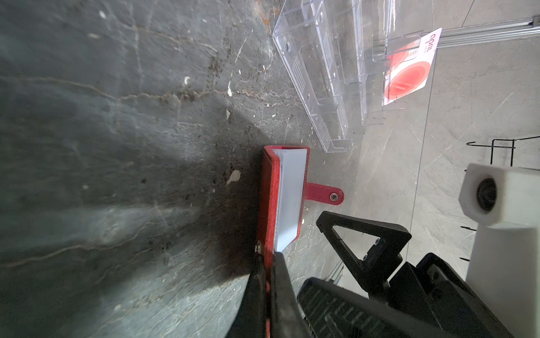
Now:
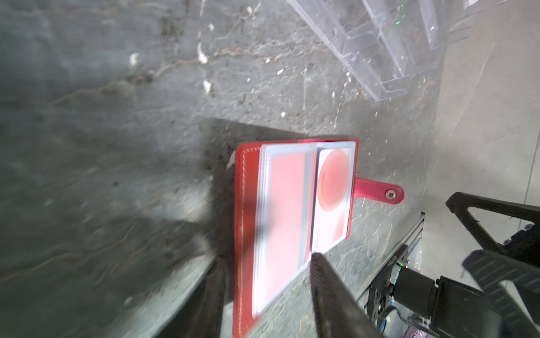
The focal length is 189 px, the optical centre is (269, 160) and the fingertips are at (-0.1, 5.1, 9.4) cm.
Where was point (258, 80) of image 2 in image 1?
[259, 118]
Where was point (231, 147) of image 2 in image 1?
[233, 167]
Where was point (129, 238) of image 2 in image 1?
[140, 235]
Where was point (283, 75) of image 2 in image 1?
[275, 119]
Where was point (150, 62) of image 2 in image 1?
[196, 85]
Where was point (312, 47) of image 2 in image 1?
[294, 103]
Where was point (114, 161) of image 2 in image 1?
[148, 160]
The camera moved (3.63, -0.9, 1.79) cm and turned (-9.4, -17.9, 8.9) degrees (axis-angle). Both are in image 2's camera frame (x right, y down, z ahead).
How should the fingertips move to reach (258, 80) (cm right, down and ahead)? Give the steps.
In image 1: (259, 118)
Lens distortion: small
Corrected for the turn = (259, 118) rotated by (9.4, 17.9, -8.9) degrees = (311, 80)
Disparity in x = 311 - 258 = 53 px
Pixels from centre = 311 - 269 = 42 px
Depth = (focal length · move right - pixels from centre · move ahead) / disparity = (189 · 3.63 - 42 · 1.79) / 53 = (686.07 - 75.18) / 53 = 610.89 / 53 = 11.5 cm
Right of the camera ≈ -0.7 cm
Down from the camera ≈ -4.5 cm
From the fingertips = (right, down, depth) - fingertips = (-0.7, -4.5, 11.5) - (-0.1, 5.1, 9.4) = (-0.6, -9.6, 2.1) cm
Would closing now pinch that exact spot? no
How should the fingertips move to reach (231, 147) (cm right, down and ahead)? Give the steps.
In image 1: (233, 167)
Lens distortion: small
Corrected for the turn = (233, 167) rotated by (9.4, 17.9, -8.9) degrees = (292, 137)
Disparity in x = 292 - 231 = 61 px
Pixels from centre = 292 - 269 = 23 px
Depth = (focal length · move right - pixels from centre · move ahead) / disparity = (189 · 3.63 - 23 · 1.79) / 61 = (686.07 - 41.17) / 61 = 644.9 / 61 = 10.6 cm
Right of the camera = (x - centre x) · depth / focal length = (231 - 269) · 10.6 / 189 = -2.1 cm
Down from the camera = (y - centre y) · depth / focal length = (147 - 160) · 10.6 / 189 = -0.7 cm
From the fingertips = (right, down, depth) - fingertips = (-2.1, -0.7, 10.6) - (-0.1, 5.1, 9.4) = (-2.0, -5.8, 1.2) cm
Would closing now pinch that exact spot? no
